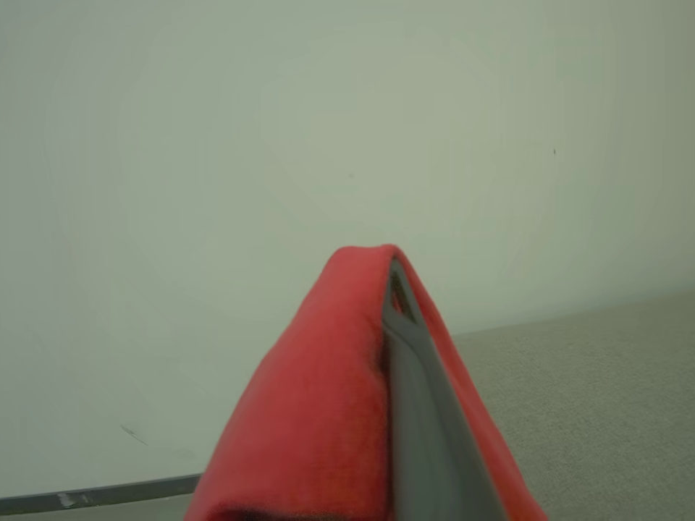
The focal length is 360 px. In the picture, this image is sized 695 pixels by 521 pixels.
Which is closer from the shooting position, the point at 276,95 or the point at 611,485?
the point at 611,485

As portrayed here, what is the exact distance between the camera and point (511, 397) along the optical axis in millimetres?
369

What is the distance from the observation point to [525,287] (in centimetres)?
63.7

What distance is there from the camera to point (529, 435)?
1.046 feet

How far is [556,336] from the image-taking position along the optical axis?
45.0 centimetres

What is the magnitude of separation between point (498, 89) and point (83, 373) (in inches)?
34.34

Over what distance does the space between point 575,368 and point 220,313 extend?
21.24 inches

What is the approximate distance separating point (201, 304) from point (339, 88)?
0.425 metres

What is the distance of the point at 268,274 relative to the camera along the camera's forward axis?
61.7 cm

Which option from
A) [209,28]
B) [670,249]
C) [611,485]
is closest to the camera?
[611,485]

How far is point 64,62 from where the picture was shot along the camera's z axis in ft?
1.678

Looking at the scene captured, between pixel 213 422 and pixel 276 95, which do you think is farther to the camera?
pixel 213 422

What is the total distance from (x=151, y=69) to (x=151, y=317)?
0.400m

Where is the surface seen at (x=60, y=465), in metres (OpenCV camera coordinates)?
(-0.599, 0.430, 0.738)

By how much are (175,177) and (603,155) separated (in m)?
0.685

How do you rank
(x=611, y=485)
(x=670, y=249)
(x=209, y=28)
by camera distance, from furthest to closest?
(x=670, y=249)
(x=209, y=28)
(x=611, y=485)

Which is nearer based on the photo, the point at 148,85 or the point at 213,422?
the point at 148,85

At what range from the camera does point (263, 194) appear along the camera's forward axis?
0.574 meters

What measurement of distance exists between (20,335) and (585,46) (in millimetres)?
1055

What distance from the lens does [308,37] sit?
0.509 m

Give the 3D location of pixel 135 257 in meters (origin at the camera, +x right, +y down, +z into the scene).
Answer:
(-0.351, -0.006, 0.600)

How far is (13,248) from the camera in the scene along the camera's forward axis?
1.932 ft

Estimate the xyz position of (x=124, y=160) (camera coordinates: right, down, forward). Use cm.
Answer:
(-34.2, -15.5, 55.3)
